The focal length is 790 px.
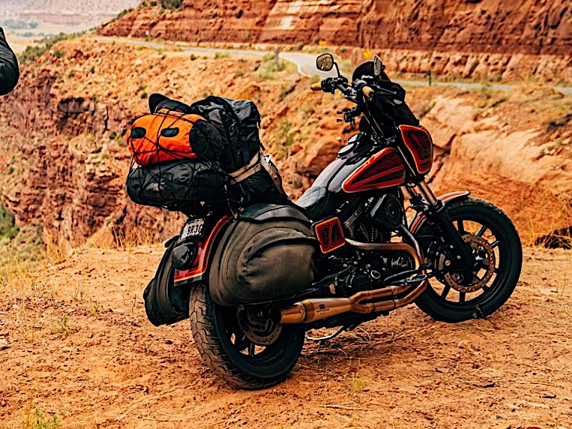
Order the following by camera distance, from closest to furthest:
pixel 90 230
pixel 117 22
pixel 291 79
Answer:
1. pixel 291 79
2. pixel 90 230
3. pixel 117 22

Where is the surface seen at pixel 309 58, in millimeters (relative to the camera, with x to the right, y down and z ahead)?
(900, -6153, 31279)

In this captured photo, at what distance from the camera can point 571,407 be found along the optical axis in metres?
4.18

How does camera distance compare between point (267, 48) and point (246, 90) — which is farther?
point (267, 48)

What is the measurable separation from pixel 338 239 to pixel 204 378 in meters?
1.16

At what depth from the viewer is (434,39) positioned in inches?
934

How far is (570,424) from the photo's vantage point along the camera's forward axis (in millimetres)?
3988

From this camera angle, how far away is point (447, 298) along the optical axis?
6.23 m

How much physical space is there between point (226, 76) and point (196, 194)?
2388cm

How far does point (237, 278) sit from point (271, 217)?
43cm

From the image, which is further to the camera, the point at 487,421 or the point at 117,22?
the point at 117,22

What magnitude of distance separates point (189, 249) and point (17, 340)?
2.03 meters

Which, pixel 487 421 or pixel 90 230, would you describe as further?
pixel 90 230

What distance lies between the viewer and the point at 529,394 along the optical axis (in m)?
4.36

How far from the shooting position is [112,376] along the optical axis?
4900 millimetres

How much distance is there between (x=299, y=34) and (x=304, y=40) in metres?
0.55

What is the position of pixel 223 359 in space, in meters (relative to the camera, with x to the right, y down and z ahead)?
(-0.35, 0.78, 4.34)

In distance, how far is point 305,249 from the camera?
440cm

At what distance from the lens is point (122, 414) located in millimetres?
4277

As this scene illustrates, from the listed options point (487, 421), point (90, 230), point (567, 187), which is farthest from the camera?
point (90, 230)

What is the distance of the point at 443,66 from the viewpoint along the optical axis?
2285cm

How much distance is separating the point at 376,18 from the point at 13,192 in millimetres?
21227

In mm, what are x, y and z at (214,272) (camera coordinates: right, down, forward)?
(-387, 311, 4282)
